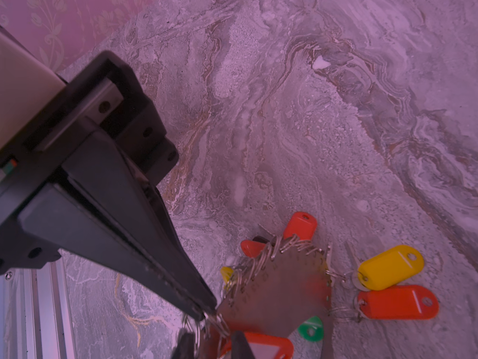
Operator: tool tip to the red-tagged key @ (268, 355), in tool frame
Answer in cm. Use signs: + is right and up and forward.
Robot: [+3.1, -3.2, +1.7]
